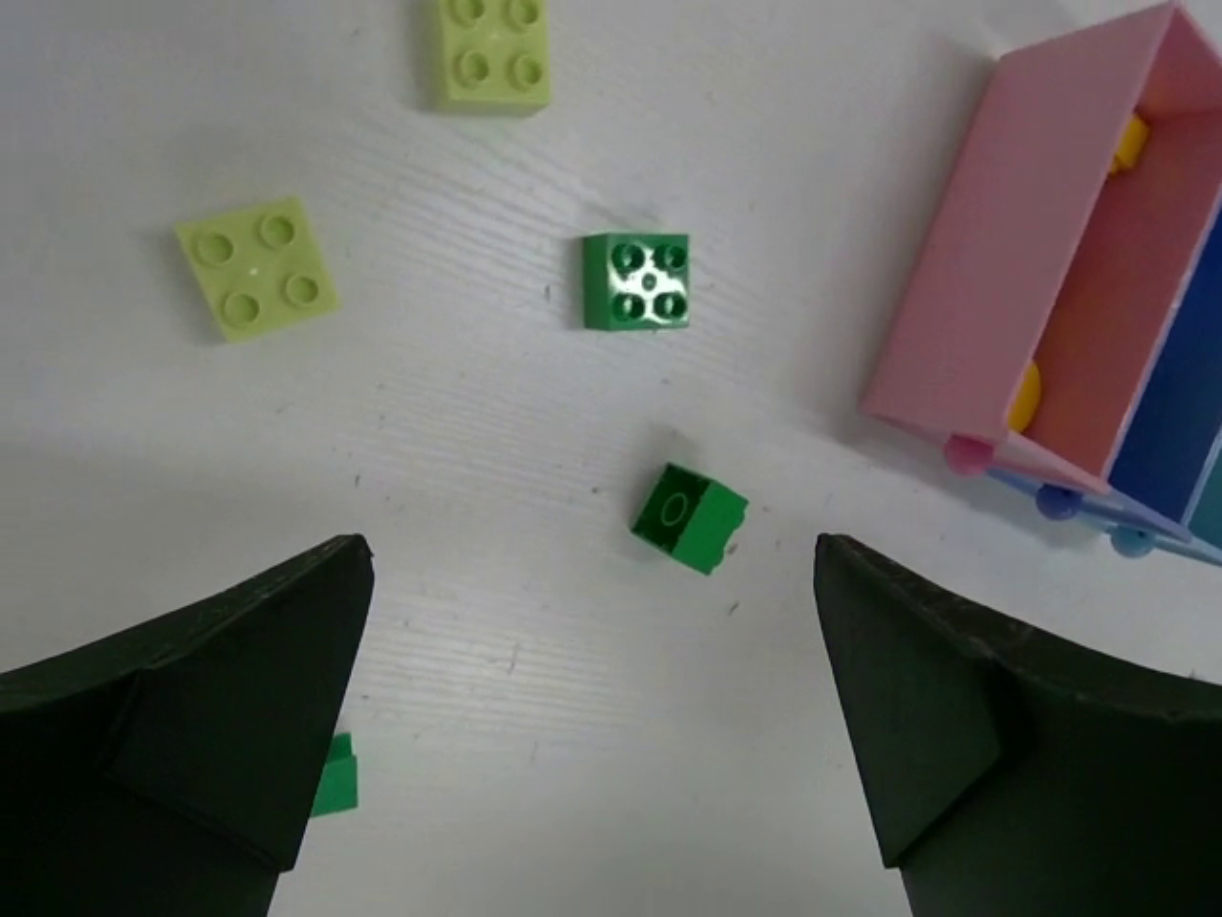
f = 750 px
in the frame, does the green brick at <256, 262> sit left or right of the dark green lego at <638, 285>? left
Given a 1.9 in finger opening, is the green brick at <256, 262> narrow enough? yes
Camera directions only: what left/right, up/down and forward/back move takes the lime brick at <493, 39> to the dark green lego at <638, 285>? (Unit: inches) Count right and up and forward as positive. [1.7, -2.4, 1.4]
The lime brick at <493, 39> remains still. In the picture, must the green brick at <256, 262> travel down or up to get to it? up
